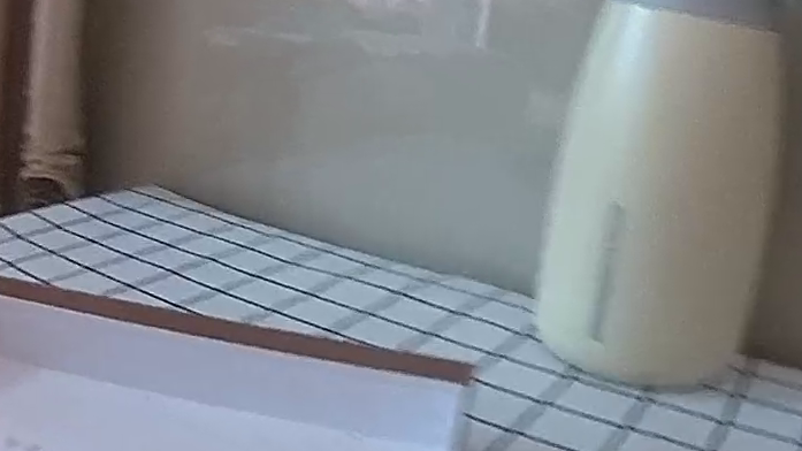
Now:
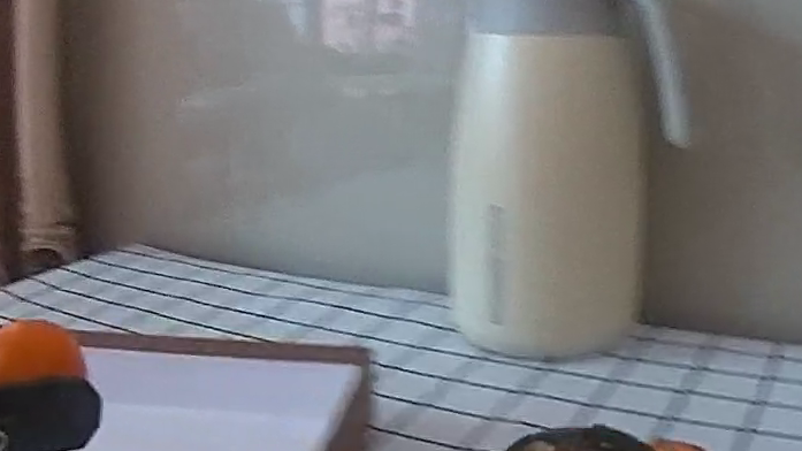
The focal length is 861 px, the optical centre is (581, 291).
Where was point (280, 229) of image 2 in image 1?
[322, 191]
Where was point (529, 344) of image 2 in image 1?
[632, 368]
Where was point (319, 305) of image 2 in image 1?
[371, 287]
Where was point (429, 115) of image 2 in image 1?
[520, 86]
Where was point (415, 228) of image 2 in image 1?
[486, 211]
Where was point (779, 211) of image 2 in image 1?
out of view
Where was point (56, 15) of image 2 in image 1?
out of view
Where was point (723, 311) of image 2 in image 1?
out of view
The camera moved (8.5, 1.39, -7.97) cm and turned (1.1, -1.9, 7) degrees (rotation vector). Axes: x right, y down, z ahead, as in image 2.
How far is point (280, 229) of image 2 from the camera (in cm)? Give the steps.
Match in image 1: (322, 191)
Lens distortion: too large to triangulate
Depth ≈ 77.6 cm
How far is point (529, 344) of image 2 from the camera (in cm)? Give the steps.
Match in image 1: (632, 368)
Lens distortion: small
Corrected for the turn = (632, 368) rotated by (-1.1, 1.9, -7) degrees = (671, 376)
Shift in x = 671 − 529 = 142 px
Pixels from centre = 671 − 581 = 90 px
Depth = (focal length × move right − pixels from centre × move ahead) / shift = (861 × 8.5 − 90 × (-7.97)) / 142 = (7318.5 − (-717.3)) / 142 = 8035.8 / 142 = 56.6 cm
